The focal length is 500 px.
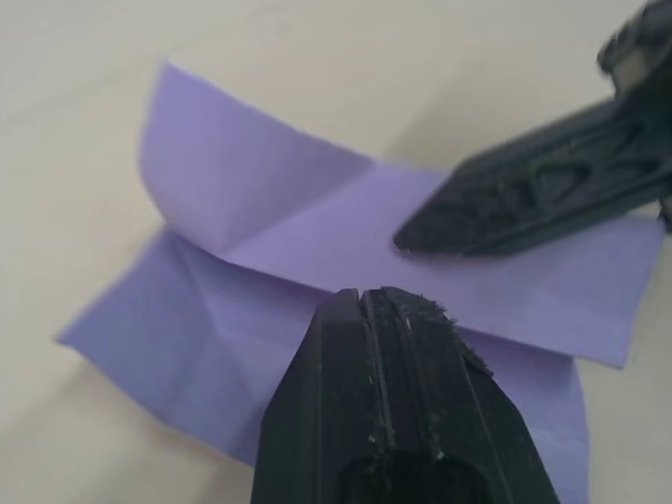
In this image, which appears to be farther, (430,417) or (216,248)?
(216,248)

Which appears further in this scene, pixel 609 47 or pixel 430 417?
pixel 609 47

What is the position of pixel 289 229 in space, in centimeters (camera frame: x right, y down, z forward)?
(-1.3, -0.6, 13.9)

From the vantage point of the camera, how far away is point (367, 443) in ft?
0.180

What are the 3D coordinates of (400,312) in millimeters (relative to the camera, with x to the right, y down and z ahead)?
(9, 9, 74)

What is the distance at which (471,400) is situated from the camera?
0.061 meters

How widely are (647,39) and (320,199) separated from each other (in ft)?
0.311

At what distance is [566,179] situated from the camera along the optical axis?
5.01 inches

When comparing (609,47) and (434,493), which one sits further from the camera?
(609,47)

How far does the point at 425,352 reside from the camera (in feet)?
0.215

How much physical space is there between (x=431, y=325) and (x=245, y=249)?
7.1 cm

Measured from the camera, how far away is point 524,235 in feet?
0.431

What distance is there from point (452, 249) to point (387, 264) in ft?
0.061

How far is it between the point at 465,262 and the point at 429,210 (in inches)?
0.79

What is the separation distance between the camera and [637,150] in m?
0.130

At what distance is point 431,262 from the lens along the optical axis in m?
0.146

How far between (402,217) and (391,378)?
0.092 meters

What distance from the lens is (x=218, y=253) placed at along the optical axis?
0.128 metres

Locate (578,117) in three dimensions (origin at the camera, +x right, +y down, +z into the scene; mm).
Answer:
(63, -35, 131)

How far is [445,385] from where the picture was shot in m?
0.062
